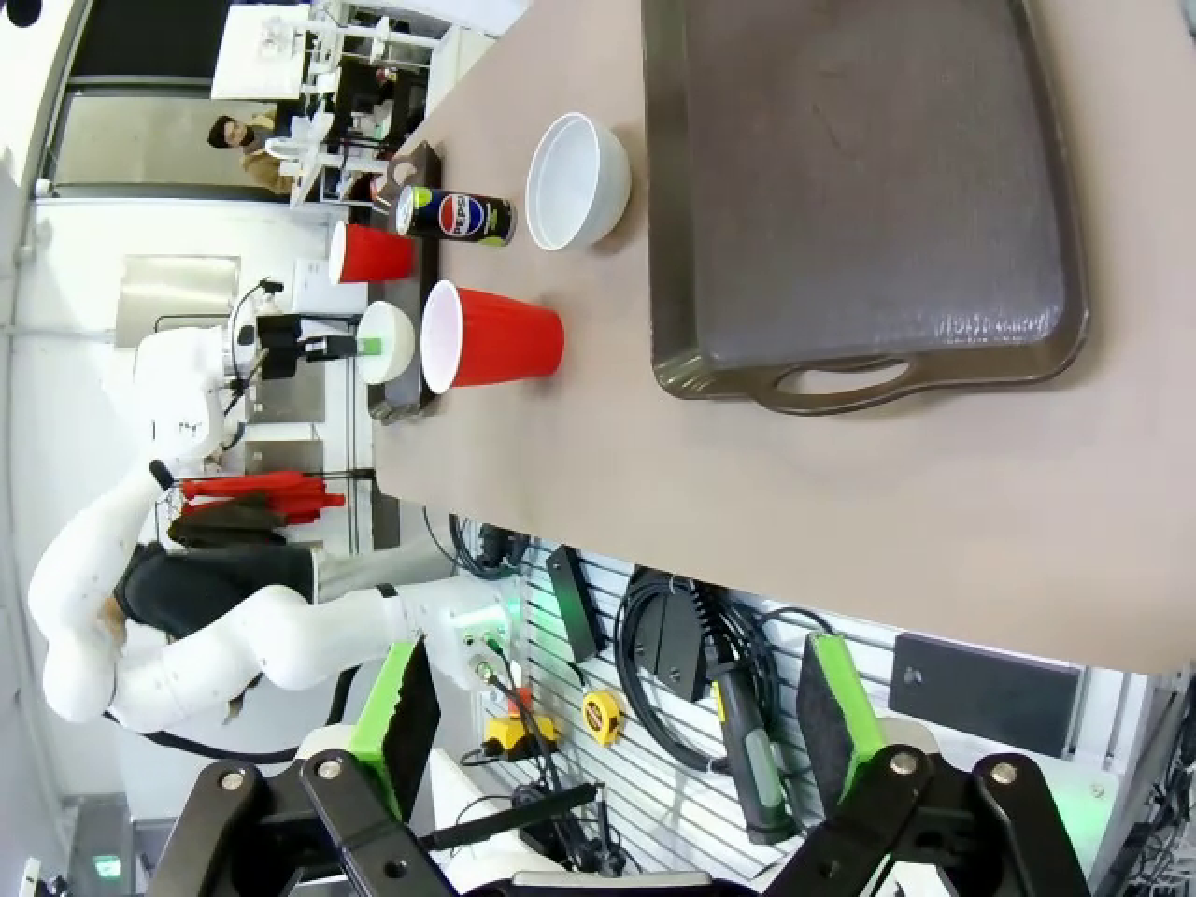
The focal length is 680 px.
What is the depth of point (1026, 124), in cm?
24.3
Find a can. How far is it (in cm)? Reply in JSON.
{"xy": [430, 213], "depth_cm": 62.5}
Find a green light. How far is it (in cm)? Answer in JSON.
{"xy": [105, 864], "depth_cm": 276.7}
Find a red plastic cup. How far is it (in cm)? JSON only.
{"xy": [479, 337], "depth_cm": 54.4}
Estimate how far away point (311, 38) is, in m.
2.33
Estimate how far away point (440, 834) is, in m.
0.60
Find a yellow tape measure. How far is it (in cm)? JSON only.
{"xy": [600, 709], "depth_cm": 80.7}
